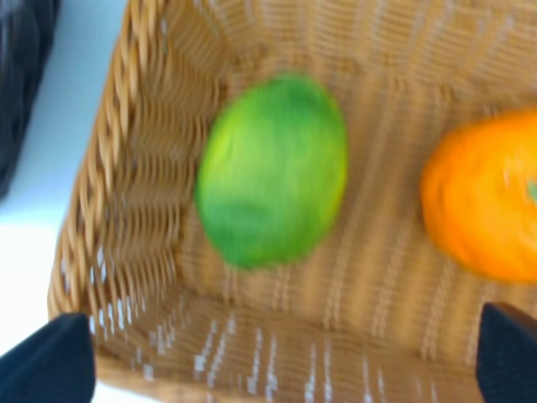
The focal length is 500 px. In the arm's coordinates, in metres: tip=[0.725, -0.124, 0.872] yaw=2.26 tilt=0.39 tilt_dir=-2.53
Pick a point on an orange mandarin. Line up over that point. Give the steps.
Orange mandarin: at (487, 197)
Where the gripper would land: (267, 266)
Gap right in the image ≈ 0.081 m
Gap up in the image ≈ 0.033 m
Image right, in the arm's axes = (cos(yaw), sin(yaw)) = (cos(2.26), sin(2.26)) = (-0.636, 0.772)
Image up, in the arm's axes = (-sin(yaw), cos(yaw)) = (-0.772, -0.636)
Move = gap right * image right + gap up * image up = 0.081 * (-0.636, 0.772) + 0.033 * (-0.772, -0.636) = (-0.077, 0.042) m
Target = tip + move = (0.725, -0.124) + (-0.077, 0.042) = (0.648, -0.082) m
Distance to move = sqrt((-0.077)^2 + 0.042^2) = 0.088 m
Lined up to begin with (within 0.02 m)? 0.088 >= 0.02, so no
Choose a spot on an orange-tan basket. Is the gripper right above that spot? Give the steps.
Orange-tan basket: at (135, 211)
Where the gripper would land: (267, 266)
Gap right in the image ≈ -0.055 m
Gap up in the image ≈ 0.029 m
Image right, in the arm's axes = (cos(yaw), sin(yaw)) = (cos(2.26), sin(2.26)) = (-0.636, 0.772)
Image up, in the arm's axes = (-sin(yaw), cos(yaw)) = (-0.772, -0.636)
Move = gap right * image right + gap up * image up = -0.055 * (-0.636, 0.772) + 0.029 * (-0.772, -0.636) = (0.013, -0.061) m
Target = tip + move = (0.725, -0.124) + (0.013, -0.061) = (0.738, -0.185) m
Distance to move = sqrt(0.013^2 + (-0.061)^2) = 0.062 m
Lined up (within 0.02 m)? 0.062 >= 0.02, so no
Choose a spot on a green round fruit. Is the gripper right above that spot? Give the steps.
Green round fruit: at (273, 168)
Where the gripper would land: (267, 266)
Gap right in the image ≈ 0.001 m
Gap up in the image ≈ 0.045 m
Image right, in the arm's axes = (cos(yaw), sin(yaw)) = (cos(2.26), sin(2.26)) = (-0.636, 0.772)
Image up, in the arm's axes = (-sin(yaw), cos(yaw)) = (-0.772, -0.636)
Move = gap right * image right + gap up * image up = 0.001 * (-0.636, 0.772) + 0.045 * (-0.772, -0.636) = (-0.035, -0.028) m
Target = tip + move = (0.725, -0.124) + (-0.035, -0.028) = (0.690, -0.152) m
Distance to move = sqrt((-0.035)^2 + (-0.028)^2) = 0.045 m
Lined up (within 0.02 m)? 0.045 >= 0.02, so no
